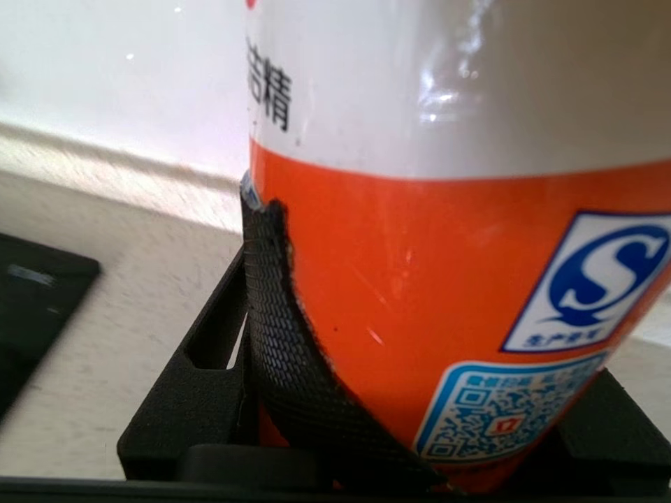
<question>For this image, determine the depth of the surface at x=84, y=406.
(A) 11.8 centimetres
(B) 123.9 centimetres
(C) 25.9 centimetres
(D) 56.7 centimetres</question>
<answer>(C) 25.9 centimetres</answer>
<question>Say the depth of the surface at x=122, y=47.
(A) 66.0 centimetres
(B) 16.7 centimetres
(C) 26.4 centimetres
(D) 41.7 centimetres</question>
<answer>(C) 26.4 centimetres</answer>
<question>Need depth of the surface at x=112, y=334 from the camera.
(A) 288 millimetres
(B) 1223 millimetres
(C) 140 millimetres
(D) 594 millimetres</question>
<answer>(A) 288 millimetres</answer>
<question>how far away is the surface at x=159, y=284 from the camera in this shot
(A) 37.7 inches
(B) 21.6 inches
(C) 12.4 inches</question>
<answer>(C) 12.4 inches</answer>
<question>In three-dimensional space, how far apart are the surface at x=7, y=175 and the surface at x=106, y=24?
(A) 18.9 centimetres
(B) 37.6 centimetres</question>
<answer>(A) 18.9 centimetres</answer>
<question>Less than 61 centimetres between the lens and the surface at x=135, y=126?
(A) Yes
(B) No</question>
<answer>(A) Yes</answer>
